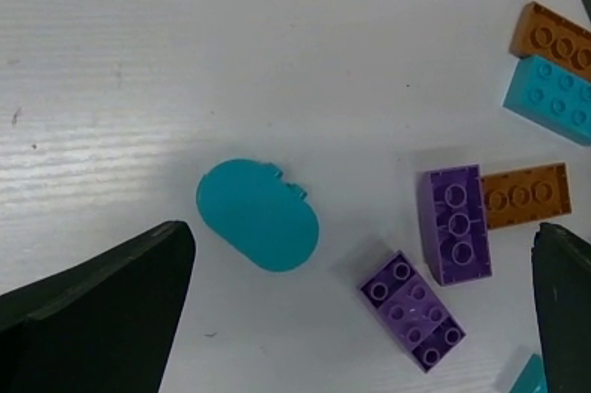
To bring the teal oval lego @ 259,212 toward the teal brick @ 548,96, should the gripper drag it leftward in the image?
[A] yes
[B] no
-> B
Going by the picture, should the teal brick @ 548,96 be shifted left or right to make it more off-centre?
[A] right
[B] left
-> A
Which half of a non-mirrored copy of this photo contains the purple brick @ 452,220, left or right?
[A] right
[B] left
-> A
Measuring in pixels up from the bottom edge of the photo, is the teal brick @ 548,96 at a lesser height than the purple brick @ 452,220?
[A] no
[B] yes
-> A
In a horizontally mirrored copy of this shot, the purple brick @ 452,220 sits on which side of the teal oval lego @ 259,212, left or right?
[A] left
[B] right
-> A
